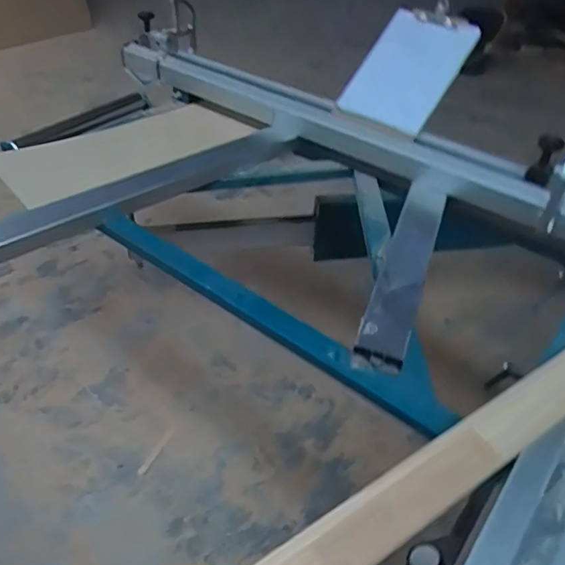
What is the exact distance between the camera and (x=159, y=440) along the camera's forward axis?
1593 mm

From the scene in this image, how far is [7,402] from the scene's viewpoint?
5.357ft

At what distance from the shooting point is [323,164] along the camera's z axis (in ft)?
4.098

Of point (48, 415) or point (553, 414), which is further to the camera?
point (48, 415)

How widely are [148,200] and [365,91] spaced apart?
22.84 inches

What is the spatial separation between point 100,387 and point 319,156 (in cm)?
102.2

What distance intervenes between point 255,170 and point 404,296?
49.9cm

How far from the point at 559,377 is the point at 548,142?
20.37 inches

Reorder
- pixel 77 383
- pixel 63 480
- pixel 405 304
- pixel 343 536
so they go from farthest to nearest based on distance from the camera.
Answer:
pixel 77 383, pixel 63 480, pixel 405 304, pixel 343 536

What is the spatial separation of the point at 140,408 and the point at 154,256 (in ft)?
2.667

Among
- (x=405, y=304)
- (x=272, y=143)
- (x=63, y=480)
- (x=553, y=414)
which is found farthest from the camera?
(x=63, y=480)

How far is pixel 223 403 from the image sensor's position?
1.684m

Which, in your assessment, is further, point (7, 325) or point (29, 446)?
point (7, 325)

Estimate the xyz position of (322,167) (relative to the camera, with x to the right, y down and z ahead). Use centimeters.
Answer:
(9.5, -27.6, 125.8)

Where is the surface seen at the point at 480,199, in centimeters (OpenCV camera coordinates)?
(41.7, -17.4, 111.6)

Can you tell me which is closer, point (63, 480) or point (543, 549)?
point (543, 549)

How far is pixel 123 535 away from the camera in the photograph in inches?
54.60

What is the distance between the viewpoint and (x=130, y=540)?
1.378m

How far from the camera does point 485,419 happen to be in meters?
0.674

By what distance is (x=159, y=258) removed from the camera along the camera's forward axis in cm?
100.3

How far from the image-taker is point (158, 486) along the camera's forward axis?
4.933 ft

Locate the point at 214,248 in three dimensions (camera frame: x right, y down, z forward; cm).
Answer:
(-21.2, -10.8, 163.2)

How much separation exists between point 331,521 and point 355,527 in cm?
2.7
